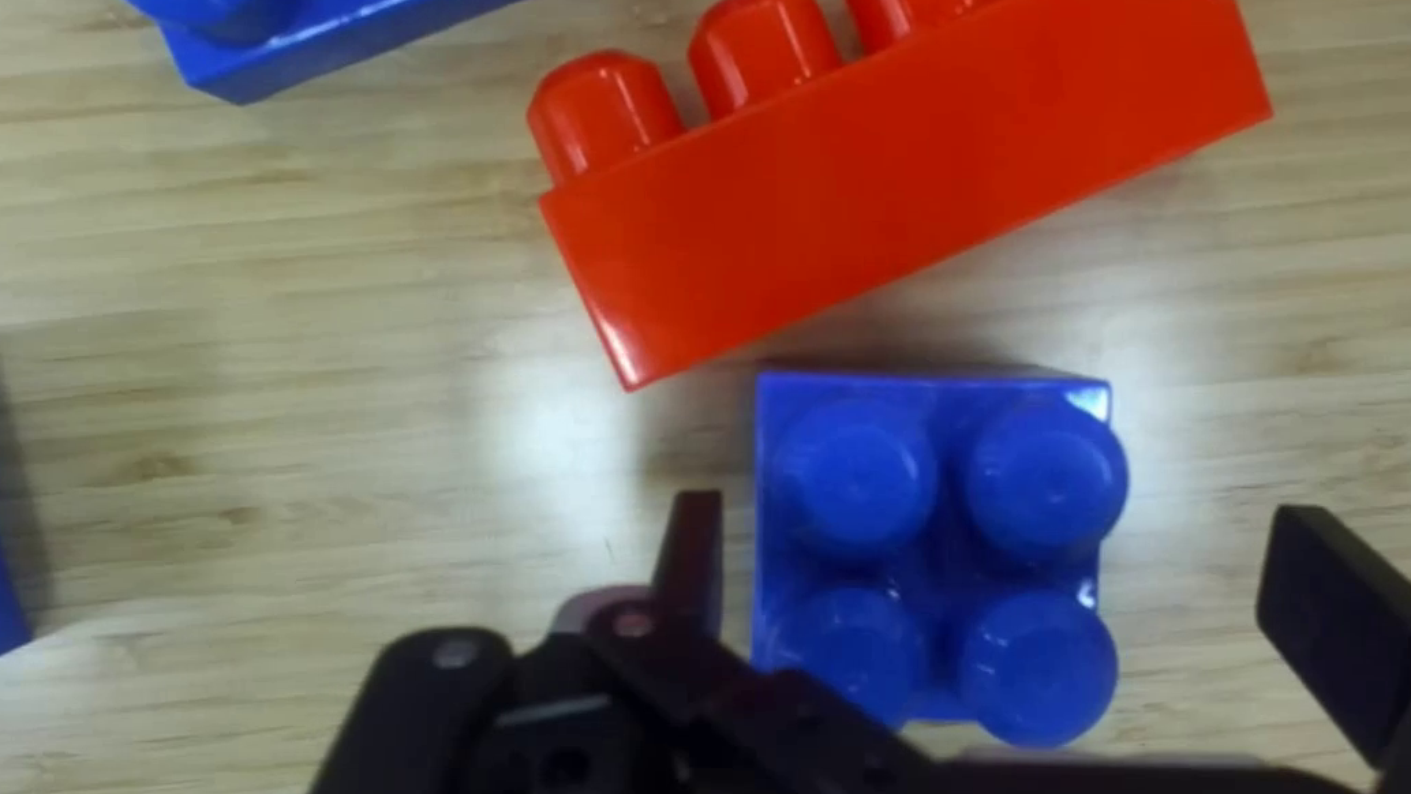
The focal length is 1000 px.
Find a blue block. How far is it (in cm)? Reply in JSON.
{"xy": [938, 480], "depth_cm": 16.2}
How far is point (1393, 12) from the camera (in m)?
0.210
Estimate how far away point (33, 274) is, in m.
0.200
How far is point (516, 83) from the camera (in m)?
0.202
